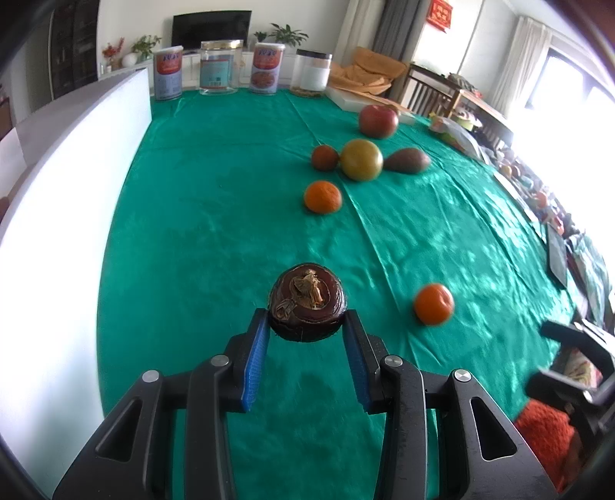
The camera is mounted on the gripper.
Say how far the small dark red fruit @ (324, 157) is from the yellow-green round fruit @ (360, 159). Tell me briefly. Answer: Close to 1.6 in.
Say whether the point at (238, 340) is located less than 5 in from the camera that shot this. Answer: yes
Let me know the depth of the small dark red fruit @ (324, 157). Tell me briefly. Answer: 9.8 in from the camera.
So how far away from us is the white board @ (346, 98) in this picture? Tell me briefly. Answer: The depth is 17.0 in.
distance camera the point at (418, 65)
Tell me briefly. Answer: It's 62.4 in away.
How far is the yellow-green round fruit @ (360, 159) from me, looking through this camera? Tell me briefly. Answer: Somewhere near 9.4 in.
